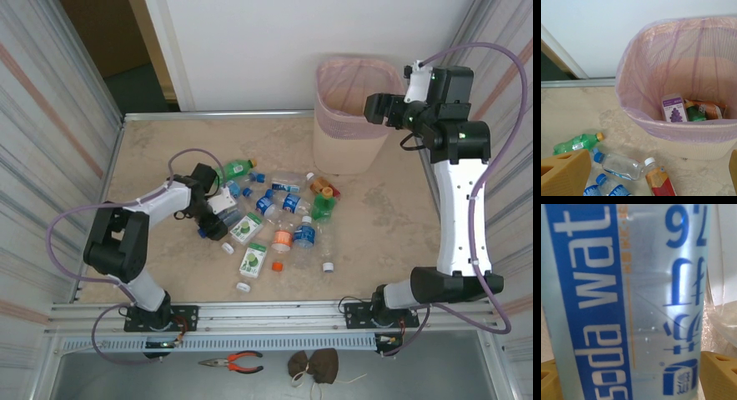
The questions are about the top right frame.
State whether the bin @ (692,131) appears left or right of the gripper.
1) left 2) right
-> 2)
